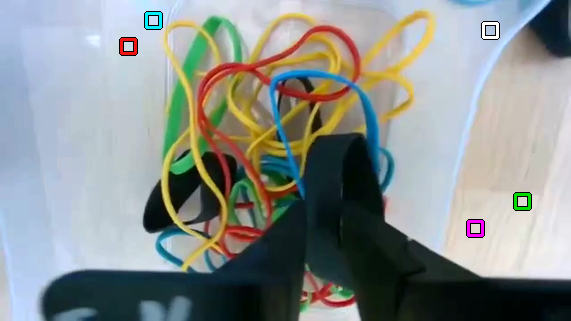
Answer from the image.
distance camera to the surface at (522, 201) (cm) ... 14.6
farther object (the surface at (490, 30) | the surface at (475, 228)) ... surface at (475, 228)
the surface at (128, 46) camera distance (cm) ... 14.6
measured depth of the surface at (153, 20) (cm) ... 14.2
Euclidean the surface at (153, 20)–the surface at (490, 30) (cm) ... 15.9
